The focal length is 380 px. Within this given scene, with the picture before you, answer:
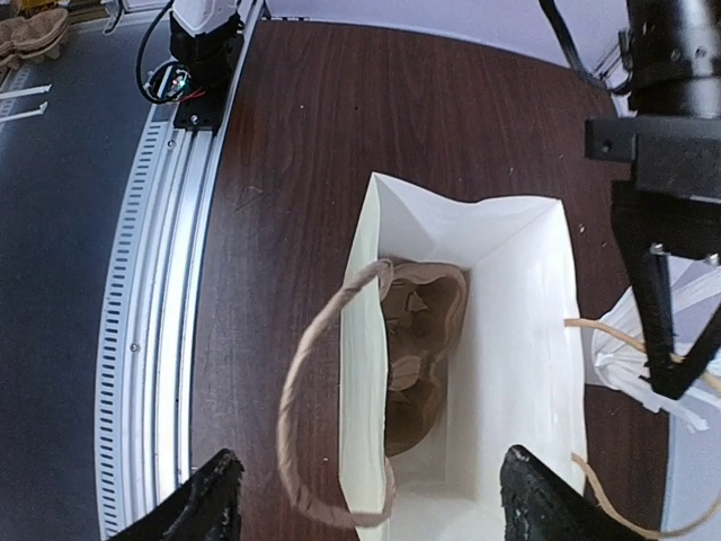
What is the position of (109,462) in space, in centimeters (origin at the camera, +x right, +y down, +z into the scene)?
(-30.6, 23.2, 34.4)

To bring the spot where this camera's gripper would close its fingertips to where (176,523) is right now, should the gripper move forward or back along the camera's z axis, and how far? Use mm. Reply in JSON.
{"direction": "back", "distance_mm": 36}

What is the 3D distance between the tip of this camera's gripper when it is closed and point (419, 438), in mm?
333

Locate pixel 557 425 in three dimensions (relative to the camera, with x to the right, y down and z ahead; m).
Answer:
(0.110, 0.091, 0.190)

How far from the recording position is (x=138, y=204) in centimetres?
43.3

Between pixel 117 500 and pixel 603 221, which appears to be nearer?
pixel 117 500

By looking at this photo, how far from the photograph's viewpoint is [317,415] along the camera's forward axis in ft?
1.314

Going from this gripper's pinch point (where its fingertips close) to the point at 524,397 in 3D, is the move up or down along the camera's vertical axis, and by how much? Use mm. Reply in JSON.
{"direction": "down", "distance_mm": 30}

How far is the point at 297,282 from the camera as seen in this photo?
0.438 meters

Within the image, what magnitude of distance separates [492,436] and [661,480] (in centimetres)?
47.2

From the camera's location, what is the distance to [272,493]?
369 mm

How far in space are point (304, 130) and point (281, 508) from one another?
0.477 metres

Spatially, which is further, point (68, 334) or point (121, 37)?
point (121, 37)

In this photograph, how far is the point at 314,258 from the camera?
1.472 ft

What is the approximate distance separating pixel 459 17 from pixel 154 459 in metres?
0.839

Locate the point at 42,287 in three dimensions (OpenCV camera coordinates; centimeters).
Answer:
(-43.3, 2.7, 38.3)

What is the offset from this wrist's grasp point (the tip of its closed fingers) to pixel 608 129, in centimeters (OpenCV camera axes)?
(6.9, -9.5, -0.2)

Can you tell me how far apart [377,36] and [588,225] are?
0.461 metres

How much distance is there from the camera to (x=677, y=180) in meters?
0.078

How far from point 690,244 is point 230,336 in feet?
1.373

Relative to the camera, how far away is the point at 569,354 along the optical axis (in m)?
0.192

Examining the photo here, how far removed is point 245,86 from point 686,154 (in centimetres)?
56.0

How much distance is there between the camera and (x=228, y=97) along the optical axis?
1.623 ft

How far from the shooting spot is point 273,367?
40.8 cm

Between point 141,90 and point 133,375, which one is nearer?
point 133,375

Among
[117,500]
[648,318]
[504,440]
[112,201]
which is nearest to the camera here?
[648,318]

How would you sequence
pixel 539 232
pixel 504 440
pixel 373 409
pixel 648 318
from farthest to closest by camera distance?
pixel 504 440 → pixel 539 232 → pixel 373 409 → pixel 648 318
